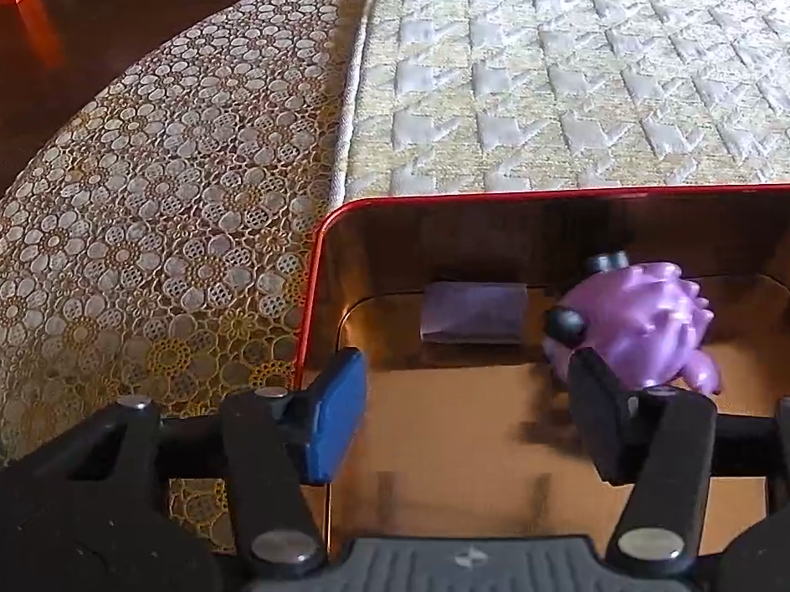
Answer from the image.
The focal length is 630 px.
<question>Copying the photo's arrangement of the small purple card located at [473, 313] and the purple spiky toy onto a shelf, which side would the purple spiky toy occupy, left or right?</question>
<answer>right</answer>
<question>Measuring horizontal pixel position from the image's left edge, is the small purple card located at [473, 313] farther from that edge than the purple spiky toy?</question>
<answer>no</answer>
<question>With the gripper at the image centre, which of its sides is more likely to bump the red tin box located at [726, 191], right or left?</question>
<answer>right</answer>
